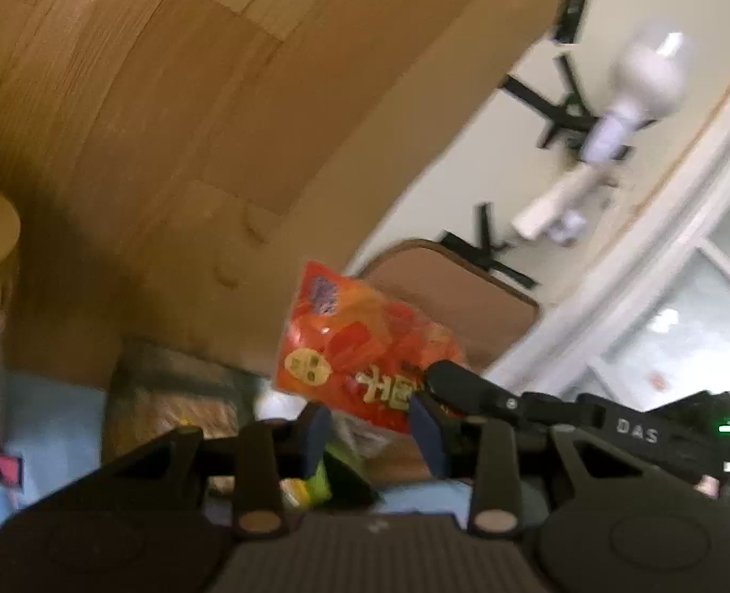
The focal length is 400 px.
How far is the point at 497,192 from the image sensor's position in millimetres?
405

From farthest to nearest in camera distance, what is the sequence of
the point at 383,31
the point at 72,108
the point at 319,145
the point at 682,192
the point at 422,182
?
the point at 682,192 → the point at 422,182 → the point at 319,145 → the point at 383,31 → the point at 72,108

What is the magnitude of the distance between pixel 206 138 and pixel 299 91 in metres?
0.075

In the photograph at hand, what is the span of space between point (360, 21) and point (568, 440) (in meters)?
0.281

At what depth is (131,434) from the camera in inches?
8.12

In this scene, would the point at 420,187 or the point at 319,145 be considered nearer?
the point at 319,145

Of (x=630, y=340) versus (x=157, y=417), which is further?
(x=630, y=340)

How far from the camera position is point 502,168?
1.265 feet

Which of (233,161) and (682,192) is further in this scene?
(682,192)

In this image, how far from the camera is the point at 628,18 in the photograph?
29.3cm

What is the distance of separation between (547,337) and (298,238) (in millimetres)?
481

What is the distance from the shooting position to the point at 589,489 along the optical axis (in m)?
0.060

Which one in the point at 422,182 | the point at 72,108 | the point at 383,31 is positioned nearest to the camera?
the point at 72,108

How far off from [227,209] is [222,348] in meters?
0.160

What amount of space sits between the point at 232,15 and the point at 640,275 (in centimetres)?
65.8

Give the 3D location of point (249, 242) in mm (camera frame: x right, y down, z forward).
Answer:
(-99, -47, 331)

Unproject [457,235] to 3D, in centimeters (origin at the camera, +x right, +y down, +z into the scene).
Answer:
(10.1, -6.7, 42.5)

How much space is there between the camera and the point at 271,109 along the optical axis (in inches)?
10.23

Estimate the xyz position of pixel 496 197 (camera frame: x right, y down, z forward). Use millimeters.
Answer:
(142, -109, 407)

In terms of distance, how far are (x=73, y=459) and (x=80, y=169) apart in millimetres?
212

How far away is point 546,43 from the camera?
29.9 cm

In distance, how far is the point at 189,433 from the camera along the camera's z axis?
0.090 meters

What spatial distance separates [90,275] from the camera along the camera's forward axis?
10.99 inches
